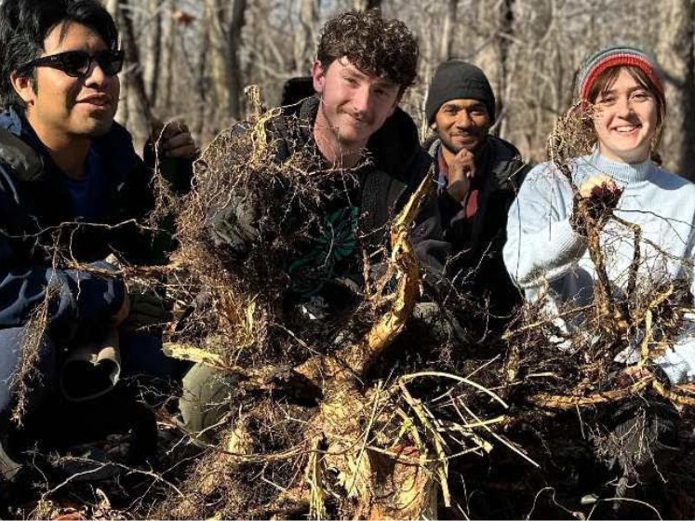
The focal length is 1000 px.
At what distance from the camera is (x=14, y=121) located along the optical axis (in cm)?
292

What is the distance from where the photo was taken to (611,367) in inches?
102

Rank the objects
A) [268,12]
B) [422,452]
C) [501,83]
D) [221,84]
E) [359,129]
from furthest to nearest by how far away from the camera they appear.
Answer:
[268,12]
[221,84]
[501,83]
[359,129]
[422,452]

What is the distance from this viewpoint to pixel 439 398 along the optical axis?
2.45 meters

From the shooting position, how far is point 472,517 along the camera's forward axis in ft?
9.17

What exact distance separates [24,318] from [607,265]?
1.58 meters

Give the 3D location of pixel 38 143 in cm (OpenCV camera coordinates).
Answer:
(-90, -34, 292)

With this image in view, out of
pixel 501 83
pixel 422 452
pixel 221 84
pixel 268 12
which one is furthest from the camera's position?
pixel 268 12

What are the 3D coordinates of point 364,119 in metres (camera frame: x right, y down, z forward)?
(0.05, -0.40, 2.85)

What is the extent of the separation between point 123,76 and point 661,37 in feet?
14.5

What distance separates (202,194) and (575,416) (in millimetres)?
1143

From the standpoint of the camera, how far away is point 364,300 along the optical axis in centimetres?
254

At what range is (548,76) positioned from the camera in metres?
11.6

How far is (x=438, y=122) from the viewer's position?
3.79 m

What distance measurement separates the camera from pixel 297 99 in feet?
10.5

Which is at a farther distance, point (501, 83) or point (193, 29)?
point (193, 29)

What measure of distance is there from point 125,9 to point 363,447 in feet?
24.0

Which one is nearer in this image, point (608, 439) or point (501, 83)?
point (608, 439)

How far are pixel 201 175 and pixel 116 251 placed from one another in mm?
328

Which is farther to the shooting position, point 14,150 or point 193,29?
point 193,29

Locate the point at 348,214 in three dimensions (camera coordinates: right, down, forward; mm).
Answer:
(3, -128, 2787)

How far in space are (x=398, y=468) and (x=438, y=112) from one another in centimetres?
173

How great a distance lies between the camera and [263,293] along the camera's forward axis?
246cm
